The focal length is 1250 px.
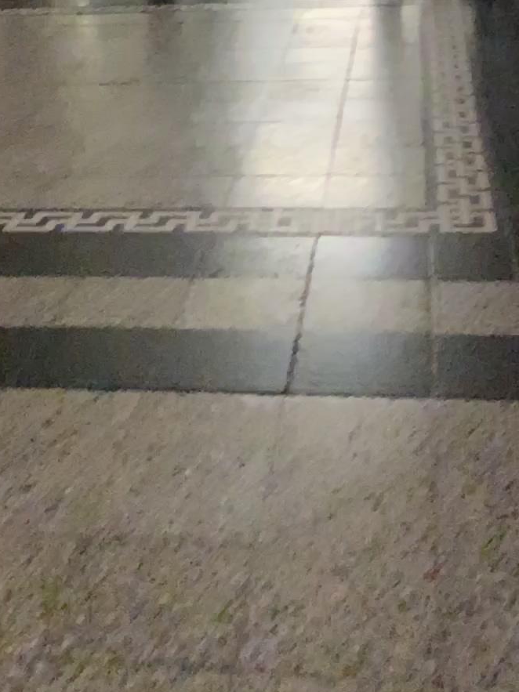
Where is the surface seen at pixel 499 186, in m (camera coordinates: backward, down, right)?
(-2.47, -0.31, 0.47)

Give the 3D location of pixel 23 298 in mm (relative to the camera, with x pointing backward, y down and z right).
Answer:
(-2094, -78, -395)

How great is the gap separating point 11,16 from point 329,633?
345cm

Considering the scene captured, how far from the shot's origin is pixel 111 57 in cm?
363

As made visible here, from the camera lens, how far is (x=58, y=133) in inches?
116

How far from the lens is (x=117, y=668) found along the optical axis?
4.20ft

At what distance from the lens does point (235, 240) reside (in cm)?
228

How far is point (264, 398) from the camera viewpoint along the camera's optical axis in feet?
5.76

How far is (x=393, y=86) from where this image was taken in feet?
10.4

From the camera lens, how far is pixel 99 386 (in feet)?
5.92

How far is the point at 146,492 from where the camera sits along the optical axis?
5.07ft

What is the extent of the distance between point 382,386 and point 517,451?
0.77 ft

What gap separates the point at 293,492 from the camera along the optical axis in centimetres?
154

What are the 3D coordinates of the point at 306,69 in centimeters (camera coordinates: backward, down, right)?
(-337, -75, 13)
